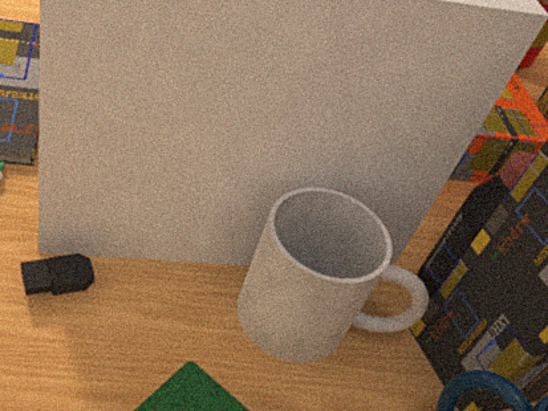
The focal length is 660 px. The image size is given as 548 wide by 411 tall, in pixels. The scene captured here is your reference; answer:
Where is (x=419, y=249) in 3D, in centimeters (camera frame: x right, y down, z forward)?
(11.5, 3.6, 54.4)

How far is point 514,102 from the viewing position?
0.634 metres

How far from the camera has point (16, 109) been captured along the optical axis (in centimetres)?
52.3

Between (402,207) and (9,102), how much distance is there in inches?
12.65

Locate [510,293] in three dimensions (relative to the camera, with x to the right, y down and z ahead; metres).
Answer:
(0.133, 0.051, 0.396)

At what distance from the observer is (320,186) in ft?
1.429

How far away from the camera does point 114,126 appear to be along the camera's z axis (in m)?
0.375

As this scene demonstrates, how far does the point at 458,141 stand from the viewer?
424 millimetres

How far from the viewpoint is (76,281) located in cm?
41.8

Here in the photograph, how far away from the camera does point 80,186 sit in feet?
1.325

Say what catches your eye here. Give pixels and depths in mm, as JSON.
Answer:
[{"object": "plug", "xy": [57, 275], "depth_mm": 414}]

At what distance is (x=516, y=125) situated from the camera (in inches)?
23.91
